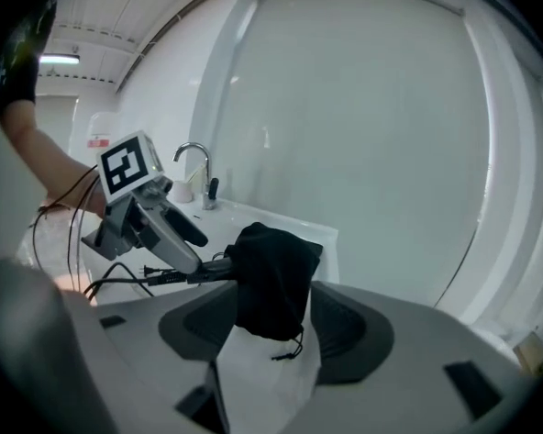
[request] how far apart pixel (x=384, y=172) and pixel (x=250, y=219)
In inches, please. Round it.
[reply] Approx. 22 in.
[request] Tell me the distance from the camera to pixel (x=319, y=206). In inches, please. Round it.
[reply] Approx. 22 in.
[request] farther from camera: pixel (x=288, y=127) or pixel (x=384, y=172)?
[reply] Pixel (x=288, y=127).
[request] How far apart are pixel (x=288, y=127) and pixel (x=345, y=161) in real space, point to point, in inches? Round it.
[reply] Approx. 11 in.
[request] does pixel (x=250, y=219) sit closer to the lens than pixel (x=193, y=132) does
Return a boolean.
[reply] True
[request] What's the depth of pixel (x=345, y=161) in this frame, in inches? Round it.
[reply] Approx. 19 in.
